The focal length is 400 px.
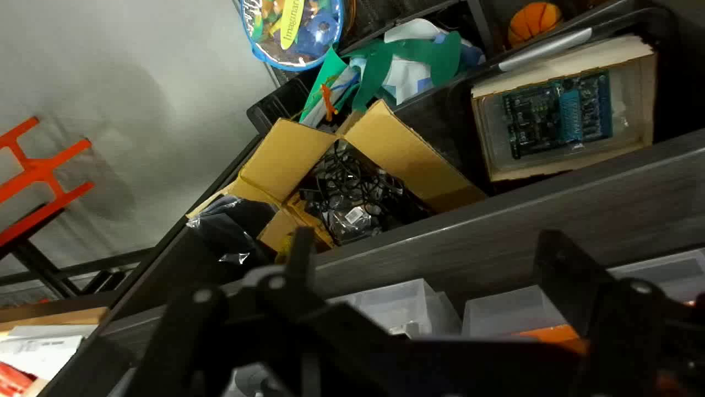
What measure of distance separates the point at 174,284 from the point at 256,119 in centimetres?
57.3

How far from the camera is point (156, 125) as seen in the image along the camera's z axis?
196.3 centimetres

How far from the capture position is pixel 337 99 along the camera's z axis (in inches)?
38.60

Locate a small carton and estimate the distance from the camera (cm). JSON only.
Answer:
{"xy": [562, 64], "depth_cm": 52.9}

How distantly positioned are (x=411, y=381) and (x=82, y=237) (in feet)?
10.011

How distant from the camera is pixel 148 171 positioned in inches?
83.79

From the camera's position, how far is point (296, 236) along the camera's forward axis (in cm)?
14.3

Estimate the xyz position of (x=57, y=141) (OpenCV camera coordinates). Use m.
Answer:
(-1.594, -0.309, 2.183)

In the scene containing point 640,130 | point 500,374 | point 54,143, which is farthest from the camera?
point 54,143

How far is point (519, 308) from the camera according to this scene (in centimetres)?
34.3

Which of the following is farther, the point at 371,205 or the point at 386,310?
the point at 371,205

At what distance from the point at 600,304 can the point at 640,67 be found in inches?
18.95

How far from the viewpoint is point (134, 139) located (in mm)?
2040

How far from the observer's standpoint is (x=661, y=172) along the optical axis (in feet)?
1.051

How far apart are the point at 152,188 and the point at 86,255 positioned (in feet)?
3.033

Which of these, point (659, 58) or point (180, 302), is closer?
point (180, 302)

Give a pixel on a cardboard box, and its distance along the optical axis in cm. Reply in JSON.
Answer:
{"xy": [283, 157], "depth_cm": 65.7}

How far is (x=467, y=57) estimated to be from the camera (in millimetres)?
864

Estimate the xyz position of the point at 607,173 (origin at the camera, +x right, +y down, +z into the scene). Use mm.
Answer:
(214, -21, 341)
